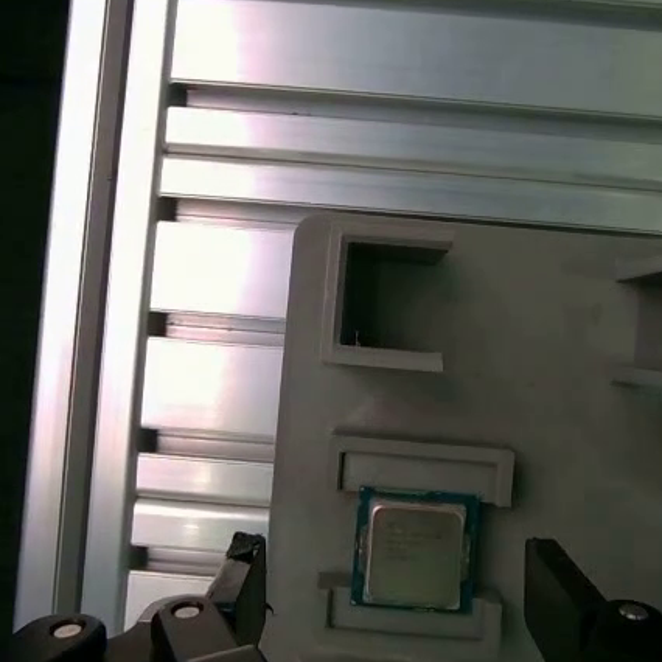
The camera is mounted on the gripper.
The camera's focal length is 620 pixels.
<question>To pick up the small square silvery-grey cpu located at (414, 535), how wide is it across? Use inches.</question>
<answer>1.4 inches</answer>
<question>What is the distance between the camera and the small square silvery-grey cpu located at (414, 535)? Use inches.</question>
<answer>7.4 inches</answer>
